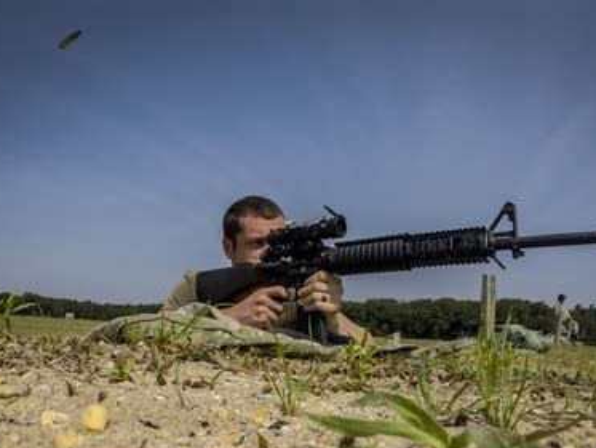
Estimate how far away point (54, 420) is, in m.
0.354
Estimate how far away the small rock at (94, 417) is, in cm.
35.3
